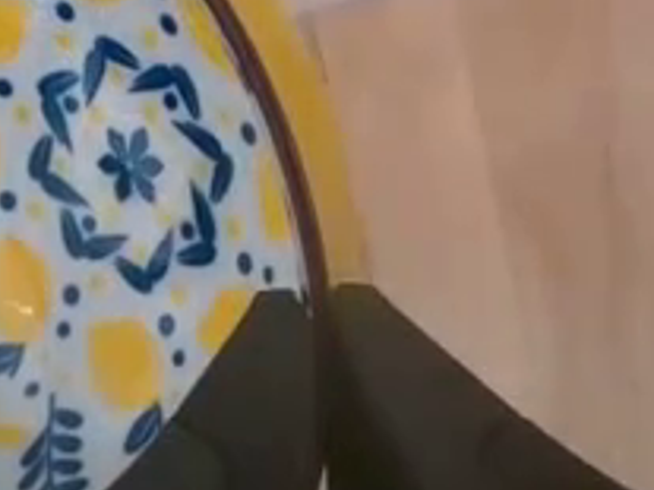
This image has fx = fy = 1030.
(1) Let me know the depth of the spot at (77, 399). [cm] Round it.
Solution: about 16 centimeters
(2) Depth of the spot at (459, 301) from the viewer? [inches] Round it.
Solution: about 13 inches
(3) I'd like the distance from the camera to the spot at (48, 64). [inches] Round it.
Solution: about 6 inches
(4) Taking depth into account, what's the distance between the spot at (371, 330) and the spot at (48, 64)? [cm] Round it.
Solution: about 8 centimeters
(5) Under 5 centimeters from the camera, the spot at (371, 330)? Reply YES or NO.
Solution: NO
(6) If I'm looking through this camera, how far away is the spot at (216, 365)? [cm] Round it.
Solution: about 8 centimeters
